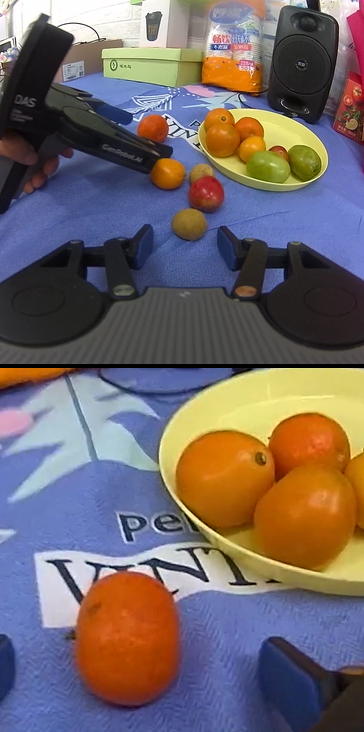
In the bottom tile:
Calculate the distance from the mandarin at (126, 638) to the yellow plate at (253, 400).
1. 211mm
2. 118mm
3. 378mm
1.
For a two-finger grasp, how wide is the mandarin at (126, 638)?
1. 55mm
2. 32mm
2.
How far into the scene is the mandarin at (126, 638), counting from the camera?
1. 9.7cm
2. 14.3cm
2.
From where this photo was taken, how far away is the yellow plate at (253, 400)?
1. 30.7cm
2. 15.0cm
1.
